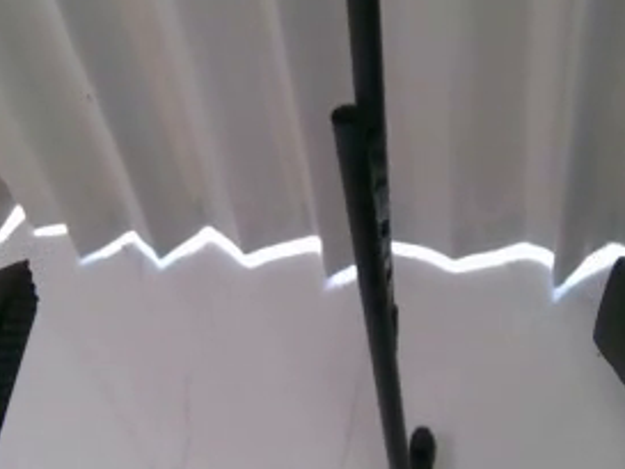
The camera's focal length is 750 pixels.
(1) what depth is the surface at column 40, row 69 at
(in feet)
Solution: 4.4
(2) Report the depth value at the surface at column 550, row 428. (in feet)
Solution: 3.9
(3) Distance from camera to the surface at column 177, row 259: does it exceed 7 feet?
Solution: No
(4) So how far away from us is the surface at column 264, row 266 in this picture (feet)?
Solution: 4.9
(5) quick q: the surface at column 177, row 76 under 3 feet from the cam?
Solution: No
